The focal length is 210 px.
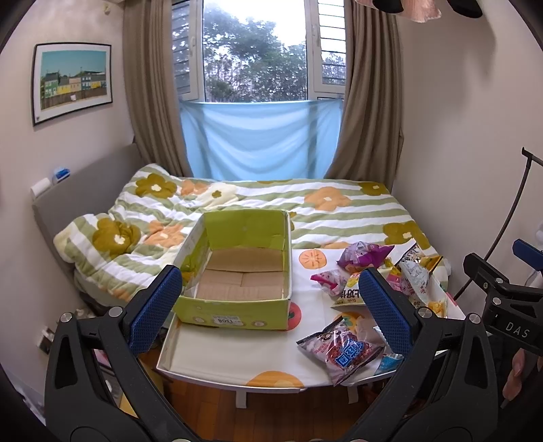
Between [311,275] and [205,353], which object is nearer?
[205,353]

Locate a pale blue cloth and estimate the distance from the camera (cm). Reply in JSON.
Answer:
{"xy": [260, 139], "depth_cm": 165.8}

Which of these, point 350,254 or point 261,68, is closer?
point 350,254

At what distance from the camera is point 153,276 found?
746mm

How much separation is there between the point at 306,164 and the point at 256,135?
0.49 metres

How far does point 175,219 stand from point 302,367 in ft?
3.50

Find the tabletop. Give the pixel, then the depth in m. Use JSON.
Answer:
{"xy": [217, 354], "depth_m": 0.344}

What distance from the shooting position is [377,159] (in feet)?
4.94

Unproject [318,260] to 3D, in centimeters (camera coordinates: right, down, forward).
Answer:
(14.0, 14.9, 59.7)

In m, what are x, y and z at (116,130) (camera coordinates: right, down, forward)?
(-1.210, -0.623, 1.232)

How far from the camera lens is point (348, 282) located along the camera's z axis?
0.44 meters

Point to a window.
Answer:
(256, 51)

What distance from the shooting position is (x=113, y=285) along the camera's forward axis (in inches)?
27.31

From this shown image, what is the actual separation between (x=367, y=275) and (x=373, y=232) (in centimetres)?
99.9

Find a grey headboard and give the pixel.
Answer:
(85, 190)

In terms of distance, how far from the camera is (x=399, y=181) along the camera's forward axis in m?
1.39

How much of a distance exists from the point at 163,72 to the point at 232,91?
603 millimetres

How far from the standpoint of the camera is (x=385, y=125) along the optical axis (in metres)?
1.33

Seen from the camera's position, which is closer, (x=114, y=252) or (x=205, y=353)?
(x=205, y=353)

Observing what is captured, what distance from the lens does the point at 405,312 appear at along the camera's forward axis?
0.225 feet

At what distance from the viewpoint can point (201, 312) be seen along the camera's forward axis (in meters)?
0.36
